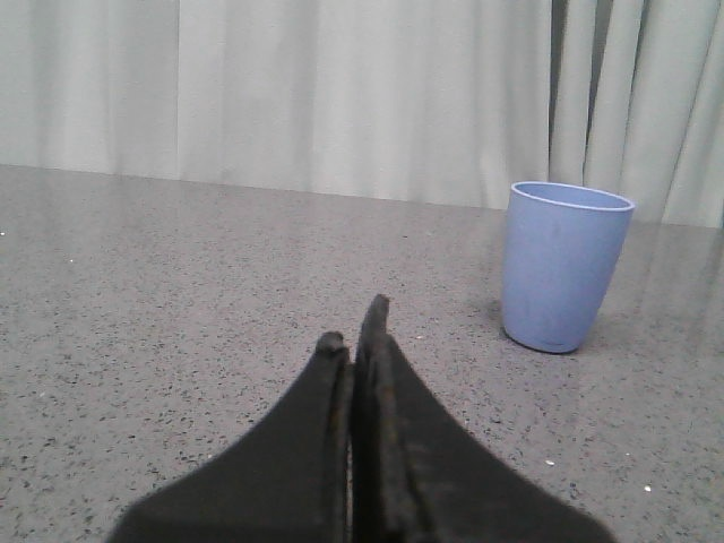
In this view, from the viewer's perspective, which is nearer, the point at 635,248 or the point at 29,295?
the point at 29,295

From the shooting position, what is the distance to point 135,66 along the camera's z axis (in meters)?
0.716

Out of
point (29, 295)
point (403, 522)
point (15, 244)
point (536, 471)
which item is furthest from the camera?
point (15, 244)

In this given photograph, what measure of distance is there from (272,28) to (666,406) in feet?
1.993

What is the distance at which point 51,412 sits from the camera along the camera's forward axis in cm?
26.9

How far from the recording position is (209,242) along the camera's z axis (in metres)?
0.539

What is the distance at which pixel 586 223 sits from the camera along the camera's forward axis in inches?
13.32

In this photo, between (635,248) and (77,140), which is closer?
(635,248)

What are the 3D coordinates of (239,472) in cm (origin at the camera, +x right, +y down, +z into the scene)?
(-1.5, 2.7, 6.6)

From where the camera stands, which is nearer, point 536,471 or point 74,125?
point 536,471

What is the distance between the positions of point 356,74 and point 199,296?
1.410 feet

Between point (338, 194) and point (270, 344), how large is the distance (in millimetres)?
459

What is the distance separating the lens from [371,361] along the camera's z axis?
0.345ft

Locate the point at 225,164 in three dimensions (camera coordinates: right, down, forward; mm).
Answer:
(-189, -113, 766)

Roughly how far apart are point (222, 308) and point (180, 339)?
0.174 ft

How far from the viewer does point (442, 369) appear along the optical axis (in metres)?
0.346

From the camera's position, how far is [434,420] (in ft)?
0.274

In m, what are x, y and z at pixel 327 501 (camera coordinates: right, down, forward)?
(-0.004, 0.028, 0.062)

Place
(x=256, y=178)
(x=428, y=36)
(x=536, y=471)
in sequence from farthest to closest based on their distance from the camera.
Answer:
(x=256, y=178) → (x=428, y=36) → (x=536, y=471)

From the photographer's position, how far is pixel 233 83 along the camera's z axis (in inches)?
28.66

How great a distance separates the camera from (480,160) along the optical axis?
0.780m

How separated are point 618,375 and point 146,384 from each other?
28.8cm

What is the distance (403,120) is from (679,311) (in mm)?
418
